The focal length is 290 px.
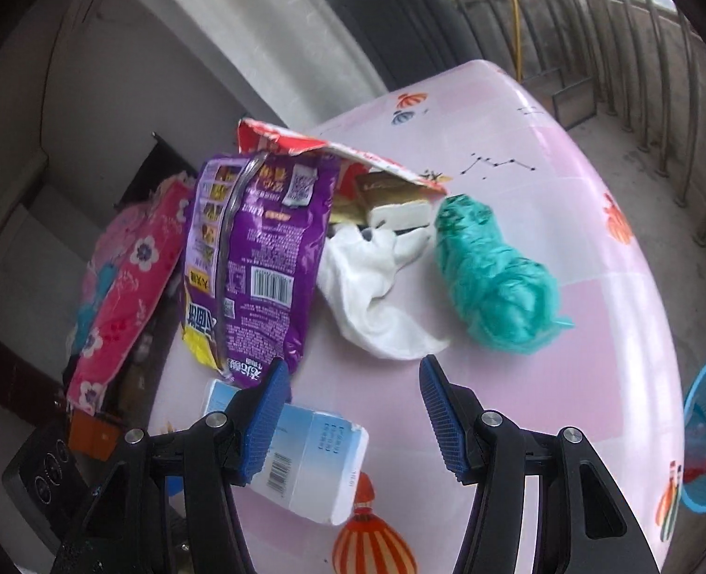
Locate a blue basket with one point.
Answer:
[703, 430]

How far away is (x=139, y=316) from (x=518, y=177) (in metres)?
2.071

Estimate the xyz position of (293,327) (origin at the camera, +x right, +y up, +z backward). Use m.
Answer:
(-0.038, -0.026, -0.183)

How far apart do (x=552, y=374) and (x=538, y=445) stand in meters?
0.065

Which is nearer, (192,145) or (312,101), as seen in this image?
(312,101)

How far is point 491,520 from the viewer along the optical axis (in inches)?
1.48

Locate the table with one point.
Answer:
[604, 313]

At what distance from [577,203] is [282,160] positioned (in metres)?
0.202

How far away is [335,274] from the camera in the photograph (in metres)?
0.167

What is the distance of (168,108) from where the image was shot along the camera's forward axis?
55.43 inches

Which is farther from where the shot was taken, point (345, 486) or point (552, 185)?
point (552, 185)

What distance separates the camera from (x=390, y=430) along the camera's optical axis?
0.141 m

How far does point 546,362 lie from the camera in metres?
0.115

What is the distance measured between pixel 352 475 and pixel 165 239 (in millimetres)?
2145

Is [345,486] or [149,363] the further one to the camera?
[149,363]

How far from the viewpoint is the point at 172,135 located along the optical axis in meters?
1.609

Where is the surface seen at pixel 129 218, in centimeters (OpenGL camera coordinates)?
(-189.0, 58.7, -184.1)

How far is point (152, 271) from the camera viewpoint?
1.636 metres

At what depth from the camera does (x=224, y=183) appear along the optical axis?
180 mm
